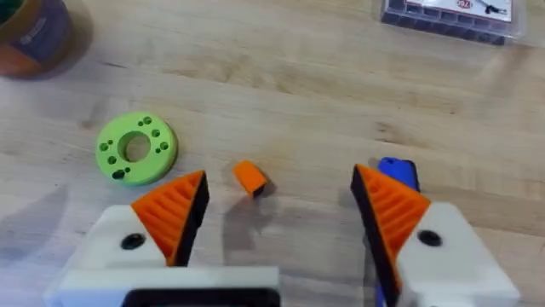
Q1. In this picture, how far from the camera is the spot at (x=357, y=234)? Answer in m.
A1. Around 0.381 m.

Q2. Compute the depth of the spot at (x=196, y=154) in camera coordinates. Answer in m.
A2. The depth is 0.389 m.

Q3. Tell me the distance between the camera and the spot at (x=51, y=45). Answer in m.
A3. I'd estimate 0.367 m.

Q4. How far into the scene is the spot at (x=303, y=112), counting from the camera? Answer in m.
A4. Looks like 0.410 m.

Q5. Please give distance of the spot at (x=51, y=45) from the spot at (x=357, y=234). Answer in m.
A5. Close to 0.430 m.

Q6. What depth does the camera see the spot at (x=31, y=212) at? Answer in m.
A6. Somewhere near 0.360 m.

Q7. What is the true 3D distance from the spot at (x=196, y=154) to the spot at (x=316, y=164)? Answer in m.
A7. Looks like 0.151 m.

